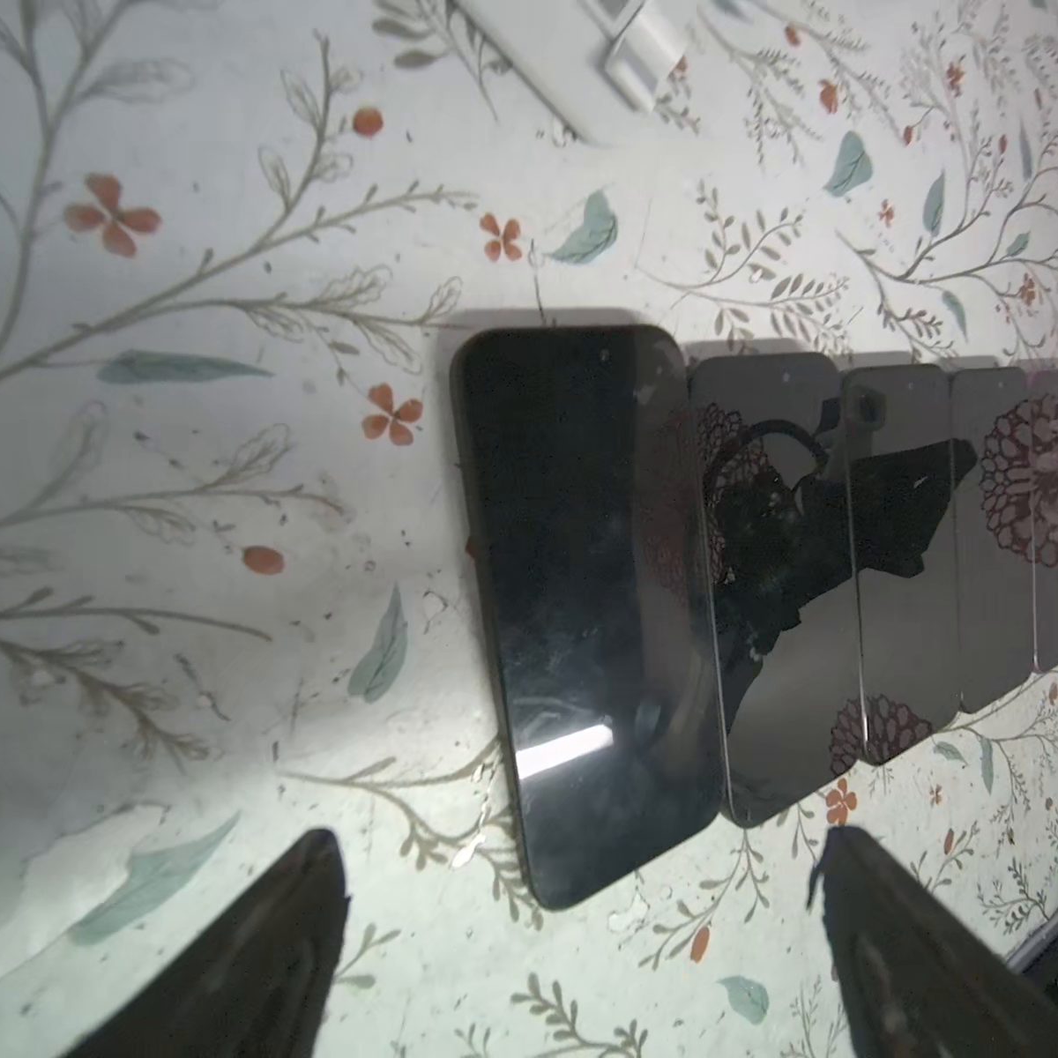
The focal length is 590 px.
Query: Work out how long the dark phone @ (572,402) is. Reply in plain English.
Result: About 14.7 cm, I think.
